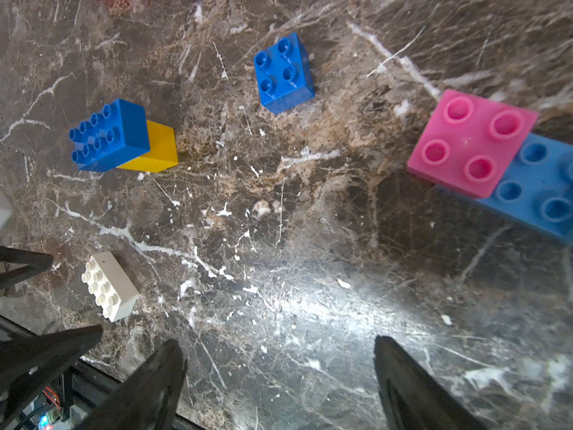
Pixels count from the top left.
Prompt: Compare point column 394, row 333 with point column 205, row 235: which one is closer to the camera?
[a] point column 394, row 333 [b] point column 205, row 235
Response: [a] point column 394, row 333

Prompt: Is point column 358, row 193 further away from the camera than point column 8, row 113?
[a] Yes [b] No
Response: [b] No

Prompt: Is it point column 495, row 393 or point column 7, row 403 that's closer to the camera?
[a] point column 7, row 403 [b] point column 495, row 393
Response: [b] point column 495, row 393

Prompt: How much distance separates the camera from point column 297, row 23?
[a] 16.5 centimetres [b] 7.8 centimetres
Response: [a] 16.5 centimetres

